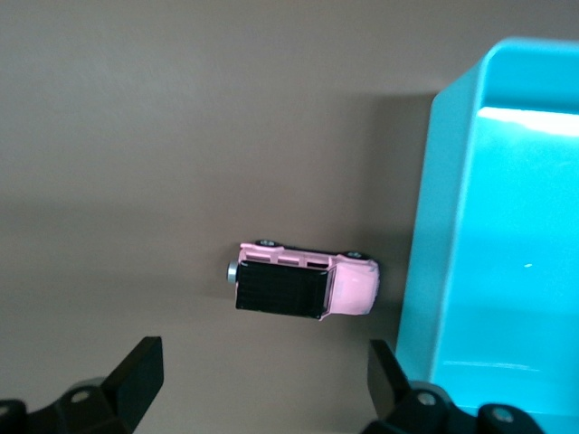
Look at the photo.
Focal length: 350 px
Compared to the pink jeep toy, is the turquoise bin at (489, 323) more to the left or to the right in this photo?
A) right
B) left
A
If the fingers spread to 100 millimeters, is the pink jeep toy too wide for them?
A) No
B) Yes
A
